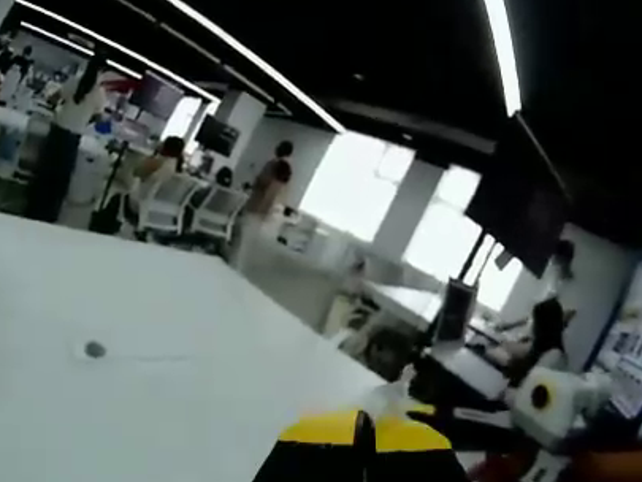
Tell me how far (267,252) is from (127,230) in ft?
6.255

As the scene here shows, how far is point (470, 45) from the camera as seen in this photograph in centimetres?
232.6

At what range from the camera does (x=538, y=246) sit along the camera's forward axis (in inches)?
39.64

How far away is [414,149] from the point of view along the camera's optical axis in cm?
499.1

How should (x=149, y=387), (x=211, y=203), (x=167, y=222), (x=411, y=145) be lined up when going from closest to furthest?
(x=149, y=387) < (x=167, y=222) < (x=211, y=203) < (x=411, y=145)

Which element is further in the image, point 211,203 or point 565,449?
point 211,203

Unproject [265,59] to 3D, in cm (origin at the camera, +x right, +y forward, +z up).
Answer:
(-78.4, 387.2, 233.8)

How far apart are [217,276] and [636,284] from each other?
4.071 metres

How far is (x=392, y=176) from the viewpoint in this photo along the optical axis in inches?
200.33

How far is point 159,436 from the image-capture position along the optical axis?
0.362 meters

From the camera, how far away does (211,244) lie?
3.308m

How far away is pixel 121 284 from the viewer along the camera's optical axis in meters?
0.707

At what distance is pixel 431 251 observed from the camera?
4.585 m

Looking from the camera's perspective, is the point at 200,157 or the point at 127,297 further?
the point at 200,157

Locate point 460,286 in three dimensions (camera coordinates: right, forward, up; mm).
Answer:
(441, 998, -144)

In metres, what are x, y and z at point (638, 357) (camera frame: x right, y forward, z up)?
(2.521, 1.670, -0.941)

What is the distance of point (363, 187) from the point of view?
5.277 m

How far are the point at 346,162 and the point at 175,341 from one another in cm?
517.9

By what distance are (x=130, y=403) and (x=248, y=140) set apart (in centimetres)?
638.8

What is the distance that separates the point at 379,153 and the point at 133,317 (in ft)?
16.721

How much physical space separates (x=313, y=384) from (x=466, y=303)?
0.648m

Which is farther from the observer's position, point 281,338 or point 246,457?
point 281,338

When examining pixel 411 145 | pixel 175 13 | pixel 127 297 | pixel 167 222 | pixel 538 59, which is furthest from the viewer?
pixel 411 145
